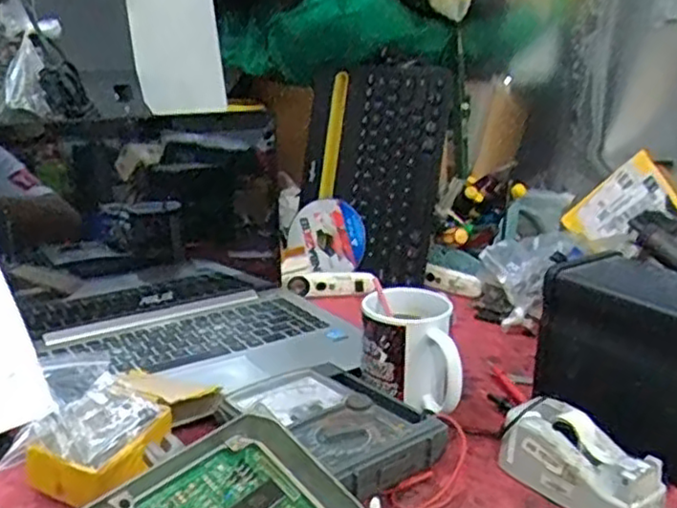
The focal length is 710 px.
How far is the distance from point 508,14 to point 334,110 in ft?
1.243

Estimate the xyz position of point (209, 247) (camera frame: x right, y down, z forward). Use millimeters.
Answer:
(-204, -10, 1120)

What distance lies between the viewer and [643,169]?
863 mm

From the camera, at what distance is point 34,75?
71.7cm

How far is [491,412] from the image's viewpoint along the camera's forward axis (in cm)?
63.6

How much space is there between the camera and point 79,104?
0.738 m

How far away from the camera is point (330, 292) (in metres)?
0.913

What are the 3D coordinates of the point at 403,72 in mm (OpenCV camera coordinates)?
(85, -240, 930)

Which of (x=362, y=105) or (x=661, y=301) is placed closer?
(x=661, y=301)

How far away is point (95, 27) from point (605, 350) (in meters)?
0.619

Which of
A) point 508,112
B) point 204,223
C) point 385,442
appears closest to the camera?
point 385,442

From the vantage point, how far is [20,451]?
0.495 meters

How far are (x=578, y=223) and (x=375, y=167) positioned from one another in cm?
27.1

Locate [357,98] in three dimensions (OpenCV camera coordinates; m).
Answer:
(0.025, -0.207, 0.941)

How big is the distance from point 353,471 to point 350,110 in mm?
573

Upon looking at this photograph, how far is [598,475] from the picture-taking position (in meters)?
0.497

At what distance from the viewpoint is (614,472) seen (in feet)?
1.617

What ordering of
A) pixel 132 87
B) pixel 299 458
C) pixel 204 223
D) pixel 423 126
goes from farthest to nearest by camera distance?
1. pixel 204 223
2. pixel 423 126
3. pixel 132 87
4. pixel 299 458

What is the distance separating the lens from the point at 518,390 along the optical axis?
652 mm

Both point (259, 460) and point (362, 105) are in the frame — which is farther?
point (362, 105)

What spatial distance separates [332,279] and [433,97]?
0.272 metres

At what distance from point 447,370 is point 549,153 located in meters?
0.608

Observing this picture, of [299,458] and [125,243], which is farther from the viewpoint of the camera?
[125,243]
